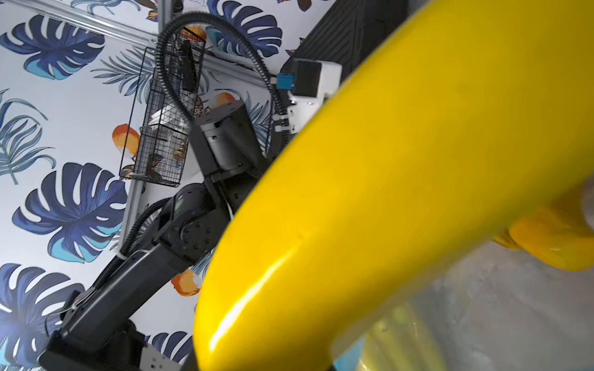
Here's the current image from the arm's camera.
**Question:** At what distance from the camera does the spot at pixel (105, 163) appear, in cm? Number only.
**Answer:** 67.7

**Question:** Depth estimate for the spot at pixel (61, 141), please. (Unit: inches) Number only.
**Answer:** 25.1

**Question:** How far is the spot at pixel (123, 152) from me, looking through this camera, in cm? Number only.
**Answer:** 67.8

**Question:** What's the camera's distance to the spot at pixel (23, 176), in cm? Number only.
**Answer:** 59.6

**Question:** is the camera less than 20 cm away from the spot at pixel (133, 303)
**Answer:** no

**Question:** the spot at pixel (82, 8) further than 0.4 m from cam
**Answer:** yes

